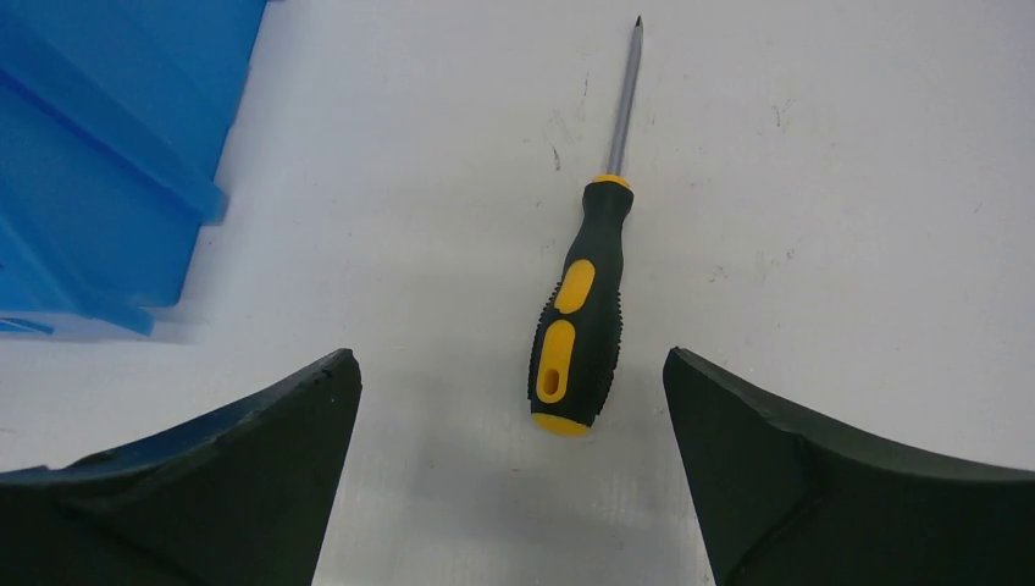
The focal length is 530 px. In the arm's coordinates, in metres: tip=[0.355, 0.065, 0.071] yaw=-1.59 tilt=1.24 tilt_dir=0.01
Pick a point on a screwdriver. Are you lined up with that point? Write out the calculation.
Screwdriver: pixel (573, 365)
Where the gripper would land if lowered vertically: (524, 385)
Offset right in the image ≈ 0.017 m
Offset up in the image ≈ 0.005 m
Image right, in the arm's axes = (cos(yaw), sin(yaw)) = (cos(-1.59), sin(-1.59)) = (-0.019, -1.000)
Image up, in the arm's axes = (-sin(yaw), cos(yaw)) = (1.000, -0.019)
Move = offset right × image right + offset up × image up = 0.017 × (-0.019, -1.000) + 0.005 × (1.000, -0.019) = (0.005, -0.017) m
Goal = tip + move = (0.355, 0.065) + (0.005, -0.017) = (0.360, 0.048) m
Length of the move = √(0.005² + (-0.017)²) = 0.018 m
Lined up (within 0.02 m)? 0.018 < 0.02, so yes
